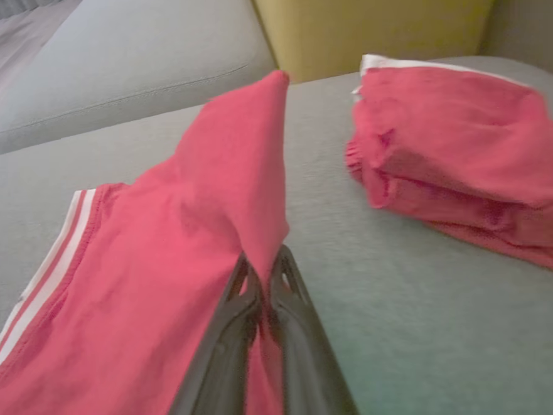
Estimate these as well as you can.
<question>Give me the depth of the spot at pixel (310, 63). (in cm)</question>
<answer>Roughly 49.5 cm.</answer>
<question>Give me the depth of the spot at pixel (352, 0). (in cm)</question>
<answer>Roughly 42.9 cm.</answer>
<question>Give me the depth of the spot at pixel (465, 71). (in cm)</question>
<answer>Roughly 26.0 cm.</answer>
